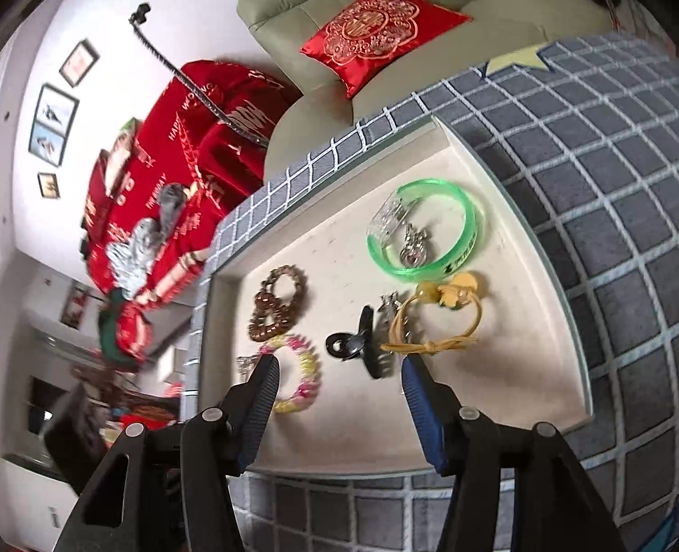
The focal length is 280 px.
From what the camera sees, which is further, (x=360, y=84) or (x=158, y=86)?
(x=158, y=86)

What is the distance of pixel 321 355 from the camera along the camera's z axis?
19.1cm

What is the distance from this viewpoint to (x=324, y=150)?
325 mm

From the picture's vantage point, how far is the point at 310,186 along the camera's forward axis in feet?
1.030

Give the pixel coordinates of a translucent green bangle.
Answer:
[430, 228]

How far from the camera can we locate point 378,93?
0.519 metres

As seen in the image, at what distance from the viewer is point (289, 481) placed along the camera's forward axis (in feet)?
0.540

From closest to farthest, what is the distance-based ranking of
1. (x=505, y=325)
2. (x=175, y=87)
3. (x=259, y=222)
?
1. (x=505, y=325)
2. (x=259, y=222)
3. (x=175, y=87)

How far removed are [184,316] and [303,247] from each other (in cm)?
155.7

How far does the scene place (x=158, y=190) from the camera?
138.0 centimetres

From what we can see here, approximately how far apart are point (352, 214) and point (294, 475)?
0.658ft

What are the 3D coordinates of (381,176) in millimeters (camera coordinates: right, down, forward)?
(35, -82, 219)

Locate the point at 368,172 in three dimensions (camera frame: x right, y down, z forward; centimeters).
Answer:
(2.4, -8.5, 21.6)

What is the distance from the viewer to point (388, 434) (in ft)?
0.452

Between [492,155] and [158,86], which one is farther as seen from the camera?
[158,86]

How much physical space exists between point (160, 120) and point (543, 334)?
1.709 metres

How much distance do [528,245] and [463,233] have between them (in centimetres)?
4.3

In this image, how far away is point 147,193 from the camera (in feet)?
4.551
